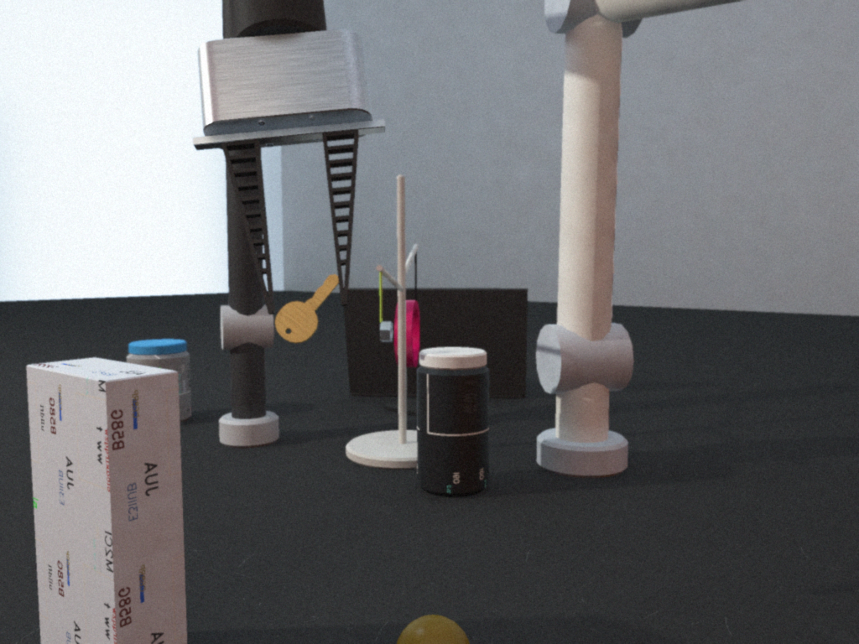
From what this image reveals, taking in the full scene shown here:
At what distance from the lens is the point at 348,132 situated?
1.624 feet

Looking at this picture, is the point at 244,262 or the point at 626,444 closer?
the point at 626,444

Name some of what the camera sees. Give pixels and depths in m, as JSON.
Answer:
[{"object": "nut", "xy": [386, 331], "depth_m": 0.710}]

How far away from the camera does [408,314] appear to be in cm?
98.4

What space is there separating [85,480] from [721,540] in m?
0.502

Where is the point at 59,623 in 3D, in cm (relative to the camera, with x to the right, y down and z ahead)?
(-21.2, 17.3, 40.7)

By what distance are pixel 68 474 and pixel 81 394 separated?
0.050 metres

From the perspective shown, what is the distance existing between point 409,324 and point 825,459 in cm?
54.4

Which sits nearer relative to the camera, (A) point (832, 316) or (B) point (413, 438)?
(B) point (413, 438)

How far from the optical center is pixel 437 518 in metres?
0.663

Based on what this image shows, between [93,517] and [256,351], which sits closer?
[93,517]

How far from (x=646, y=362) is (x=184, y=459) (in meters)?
1.146

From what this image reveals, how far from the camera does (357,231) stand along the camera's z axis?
17.324 ft

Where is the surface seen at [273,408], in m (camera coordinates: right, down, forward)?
(-0.254, 0.142, 1.162)

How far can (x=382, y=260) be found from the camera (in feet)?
16.765

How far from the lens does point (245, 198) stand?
48.1 cm

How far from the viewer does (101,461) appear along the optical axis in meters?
0.363

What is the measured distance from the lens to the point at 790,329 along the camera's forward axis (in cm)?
244.4
